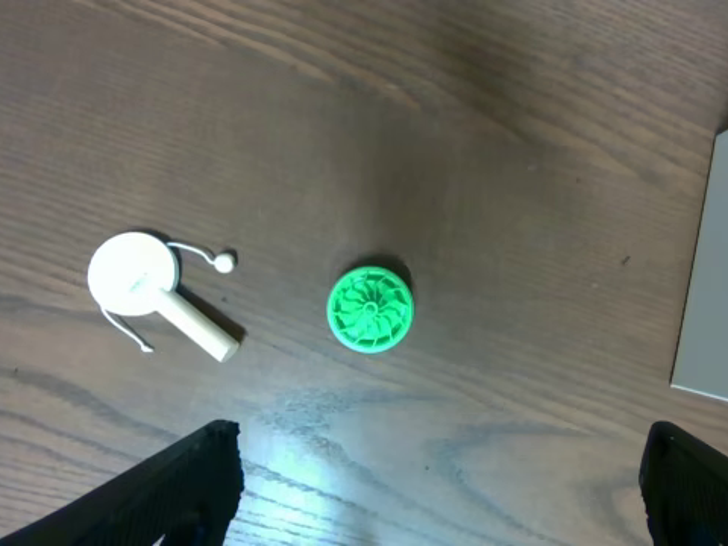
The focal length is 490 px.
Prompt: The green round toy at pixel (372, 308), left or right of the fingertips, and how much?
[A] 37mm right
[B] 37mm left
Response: [B] 37mm left

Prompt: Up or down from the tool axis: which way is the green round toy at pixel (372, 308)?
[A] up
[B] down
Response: [B] down

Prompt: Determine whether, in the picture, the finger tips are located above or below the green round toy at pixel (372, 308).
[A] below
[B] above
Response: [A] below

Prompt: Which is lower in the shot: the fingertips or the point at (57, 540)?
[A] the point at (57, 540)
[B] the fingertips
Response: [A] the point at (57, 540)

